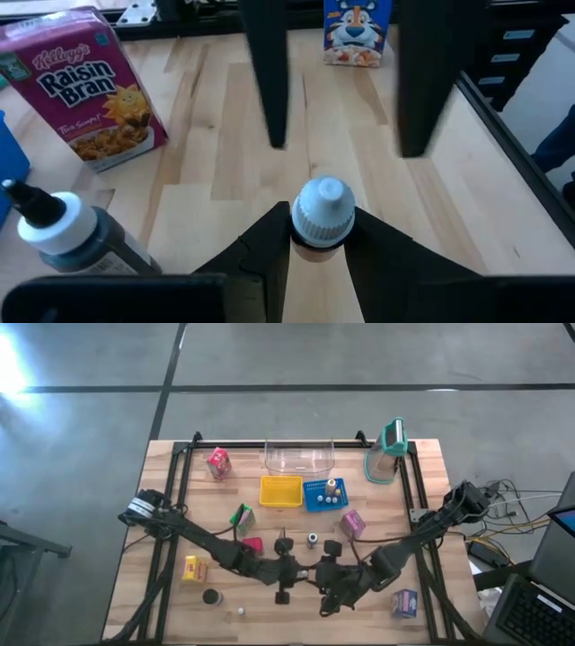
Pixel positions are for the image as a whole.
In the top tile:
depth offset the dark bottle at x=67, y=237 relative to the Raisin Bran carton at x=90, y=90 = -91 millimetres.
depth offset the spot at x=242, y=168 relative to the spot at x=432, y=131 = 198 millimetres.
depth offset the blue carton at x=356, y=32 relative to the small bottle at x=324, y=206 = 257 millimetres.
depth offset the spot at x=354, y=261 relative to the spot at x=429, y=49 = 20 millimetres.
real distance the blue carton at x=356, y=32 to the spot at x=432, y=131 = 304 millimetres.
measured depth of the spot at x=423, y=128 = 72 millimetres.
